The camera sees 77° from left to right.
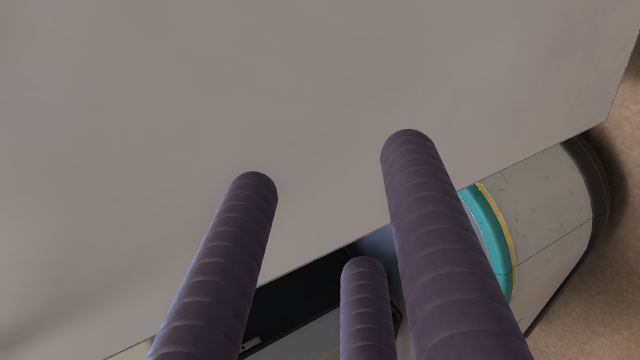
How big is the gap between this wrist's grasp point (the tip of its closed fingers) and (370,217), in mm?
150

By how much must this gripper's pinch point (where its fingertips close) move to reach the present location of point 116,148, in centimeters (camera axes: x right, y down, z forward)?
(-9.5, -2.1, 3.2)

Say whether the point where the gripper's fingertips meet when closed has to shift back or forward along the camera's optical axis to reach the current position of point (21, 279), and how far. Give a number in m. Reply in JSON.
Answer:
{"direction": "forward", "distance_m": 0.036}

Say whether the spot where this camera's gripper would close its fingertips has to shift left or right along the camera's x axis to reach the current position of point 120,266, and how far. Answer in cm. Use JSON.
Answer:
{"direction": "left", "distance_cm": 10.7}

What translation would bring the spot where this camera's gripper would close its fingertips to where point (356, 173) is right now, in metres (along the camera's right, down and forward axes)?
(0.016, -0.012, 0.118)

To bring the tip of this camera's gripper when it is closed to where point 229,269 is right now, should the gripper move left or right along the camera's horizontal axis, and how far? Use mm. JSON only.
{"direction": "left", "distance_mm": 28}

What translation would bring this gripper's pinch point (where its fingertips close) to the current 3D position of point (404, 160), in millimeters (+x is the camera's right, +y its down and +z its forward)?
(14, -12, -37)

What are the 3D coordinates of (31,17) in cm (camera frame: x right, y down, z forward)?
(-9.9, -5.6, 13.8)

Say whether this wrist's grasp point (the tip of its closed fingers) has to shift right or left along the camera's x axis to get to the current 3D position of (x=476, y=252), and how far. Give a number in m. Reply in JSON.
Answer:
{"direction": "right", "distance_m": 0.021}

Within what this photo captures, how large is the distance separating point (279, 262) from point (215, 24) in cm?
14.9

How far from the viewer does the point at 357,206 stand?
0.27m

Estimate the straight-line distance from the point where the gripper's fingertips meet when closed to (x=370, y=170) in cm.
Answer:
12.7

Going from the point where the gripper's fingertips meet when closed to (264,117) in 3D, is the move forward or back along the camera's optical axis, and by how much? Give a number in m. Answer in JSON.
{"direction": "forward", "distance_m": 0.063}

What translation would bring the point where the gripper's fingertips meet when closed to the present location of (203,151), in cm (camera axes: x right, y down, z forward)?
(-6.4, -2.1, 5.4)

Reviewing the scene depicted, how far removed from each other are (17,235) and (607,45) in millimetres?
445

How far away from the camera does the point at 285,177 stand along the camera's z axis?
229 millimetres

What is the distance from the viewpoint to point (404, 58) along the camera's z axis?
23.5cm

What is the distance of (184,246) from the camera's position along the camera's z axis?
214mm

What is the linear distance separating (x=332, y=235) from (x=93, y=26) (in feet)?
0.60

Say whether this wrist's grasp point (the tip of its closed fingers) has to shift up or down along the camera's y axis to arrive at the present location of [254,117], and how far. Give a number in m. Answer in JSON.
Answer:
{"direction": "up", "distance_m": 0.039}
